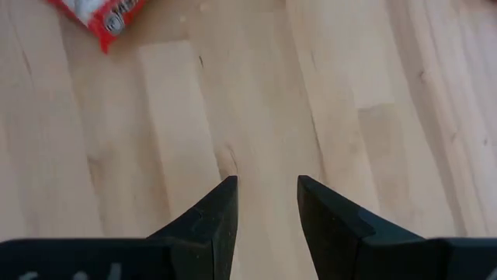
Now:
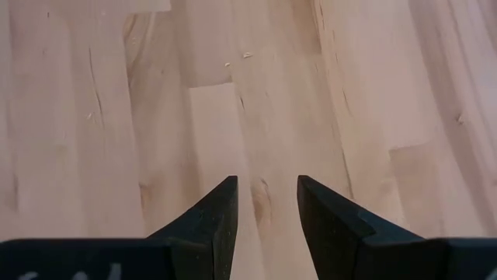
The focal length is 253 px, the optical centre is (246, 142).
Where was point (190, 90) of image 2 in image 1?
[141, 49]
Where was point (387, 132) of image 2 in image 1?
[355, 91]
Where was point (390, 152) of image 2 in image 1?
[359, 111]
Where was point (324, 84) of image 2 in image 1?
[289, 41]
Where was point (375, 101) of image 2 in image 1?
[342, 59]
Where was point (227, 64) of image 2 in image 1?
[181, 18]
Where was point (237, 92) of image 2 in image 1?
[195, 50]
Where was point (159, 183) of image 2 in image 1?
[111, 156]
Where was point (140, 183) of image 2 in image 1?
[89, 158]
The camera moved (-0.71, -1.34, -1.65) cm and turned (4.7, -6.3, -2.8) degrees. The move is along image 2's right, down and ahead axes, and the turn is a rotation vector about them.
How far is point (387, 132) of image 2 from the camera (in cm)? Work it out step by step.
Match in image 1: (355, 91)
Lens distortion: small
Without the rotation = (355, 91) rotated by (-4.7, 6.3, 2.8) degrees = (390, 116)
Parallax in y = 116 − 132 = -16 px
Pixels from centre = 116 − 142 = -26 px
Depth = (focal length × move down − pixels from centre × move ahead) / parallax = (253 × (-1.34) − (-26) × (-1.65)) / (-16) = (-339.02 − 42.9) / (-16) = -381.92 / (-16) = 23.9 cm
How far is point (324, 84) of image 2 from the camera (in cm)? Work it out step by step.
Match in image 1: (289, 41)
Lens distortion: small
Without the rotation = (289, 41) rotated by (-4.7, 6.3, 2.8) degrees = (321, 65)
Parallax in y = 65 − 84 = -19 px
Pixels from centre = 65 − 142 = -77 px
Depth = (focal length × move down − pixels from centre × move ahead) / parallax = (253 × (-1.34) − (-77) × (-1.65)) / (-19) = (-339.02 − 127.05) / (-19) = -466.07 / (-19) = 24.5 cm
